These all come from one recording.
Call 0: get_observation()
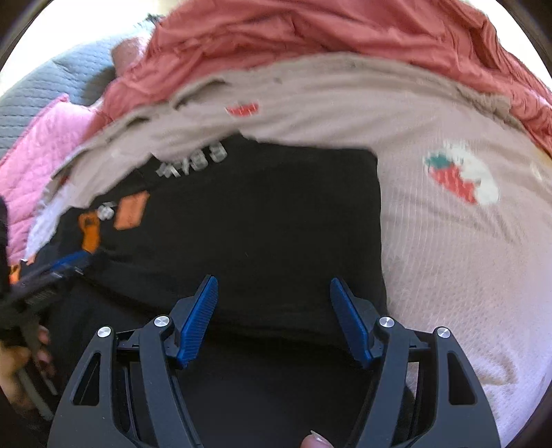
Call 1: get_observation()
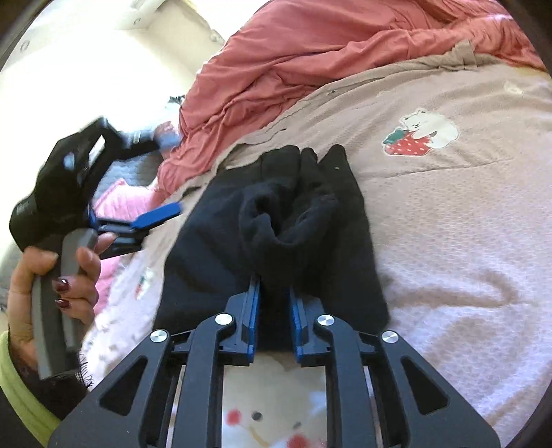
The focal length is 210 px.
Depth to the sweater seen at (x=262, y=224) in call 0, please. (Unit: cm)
Roughly 15.5 centimetres.
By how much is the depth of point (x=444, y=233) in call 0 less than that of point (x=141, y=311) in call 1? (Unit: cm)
20.5 centimetres.
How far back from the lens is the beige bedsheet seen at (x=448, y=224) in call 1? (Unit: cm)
Roughly 10.4 centimetres.
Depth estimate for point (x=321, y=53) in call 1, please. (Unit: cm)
Roughly 39.1 centimetres.
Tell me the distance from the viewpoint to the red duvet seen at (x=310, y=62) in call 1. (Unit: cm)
Roughly 40.4 centimetres.
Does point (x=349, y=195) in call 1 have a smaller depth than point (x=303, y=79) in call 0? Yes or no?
Yes.
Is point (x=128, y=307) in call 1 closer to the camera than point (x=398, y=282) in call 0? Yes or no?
No.
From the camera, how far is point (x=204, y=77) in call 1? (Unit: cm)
Roughly 51.6 centimetres.
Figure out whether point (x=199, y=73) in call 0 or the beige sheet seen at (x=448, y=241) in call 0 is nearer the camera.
The beige sheet seen at (x=448, y=241) in call 0.
